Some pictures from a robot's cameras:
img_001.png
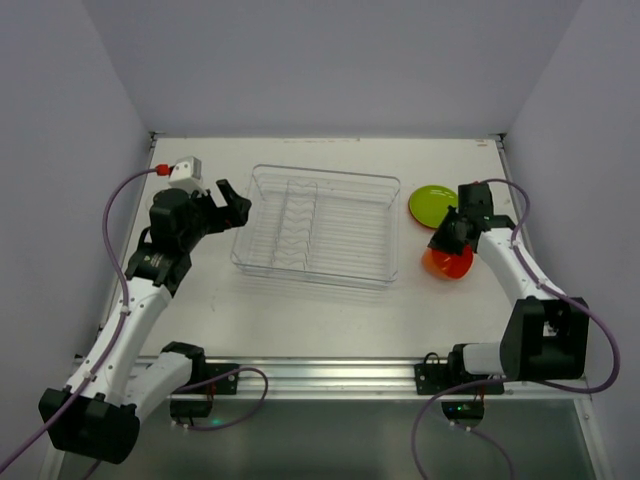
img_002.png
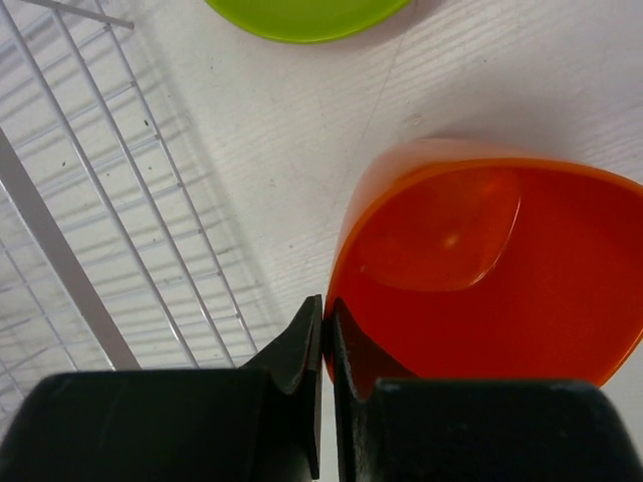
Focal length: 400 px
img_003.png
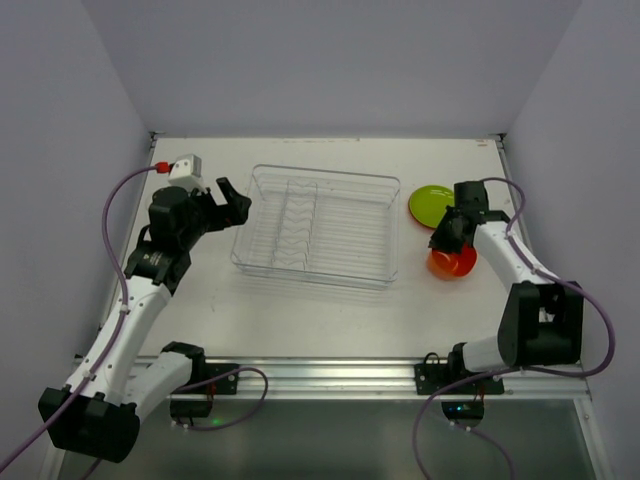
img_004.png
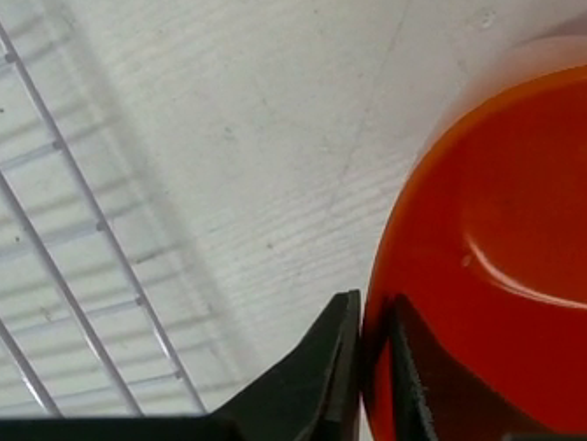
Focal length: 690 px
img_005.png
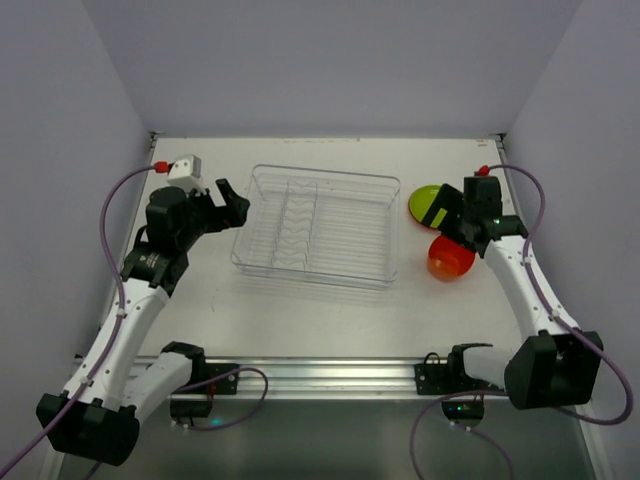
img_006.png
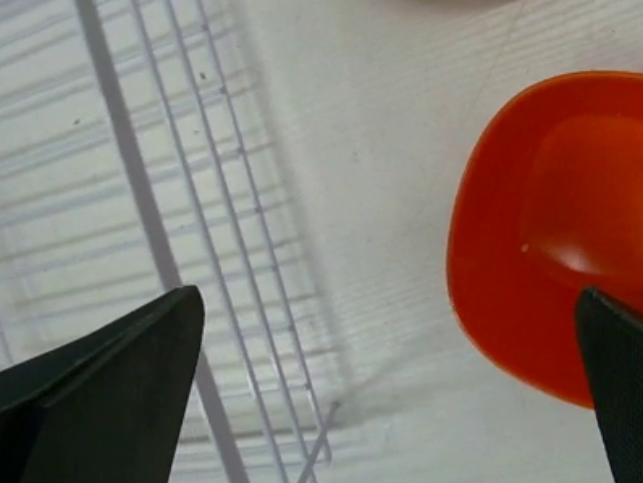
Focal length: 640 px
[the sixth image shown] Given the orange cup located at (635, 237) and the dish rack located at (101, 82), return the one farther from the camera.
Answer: orange cup
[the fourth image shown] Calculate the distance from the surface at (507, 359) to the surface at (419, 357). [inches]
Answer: 3.3
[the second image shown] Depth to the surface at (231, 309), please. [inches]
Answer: 11.1
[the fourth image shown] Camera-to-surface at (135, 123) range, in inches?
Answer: 9.3
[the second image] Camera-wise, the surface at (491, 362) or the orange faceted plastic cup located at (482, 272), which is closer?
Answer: surface at (491, 362)
